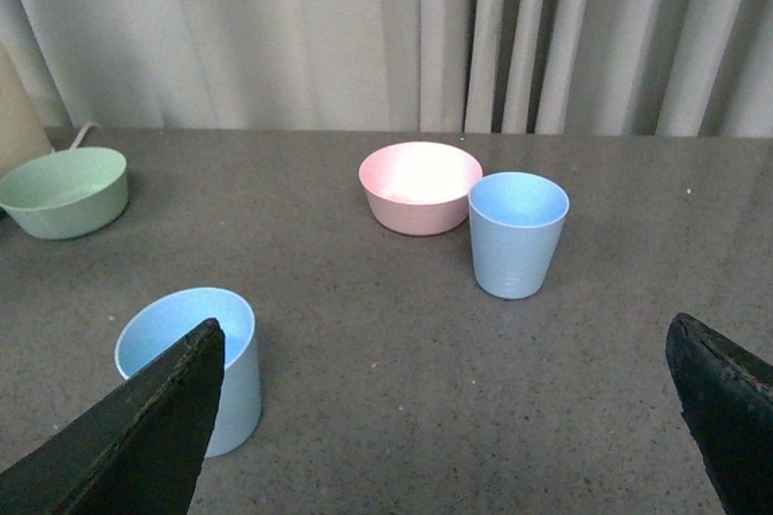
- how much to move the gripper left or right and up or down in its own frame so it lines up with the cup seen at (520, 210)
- 94mm right, 157mm down
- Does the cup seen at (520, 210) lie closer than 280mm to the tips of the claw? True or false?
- false
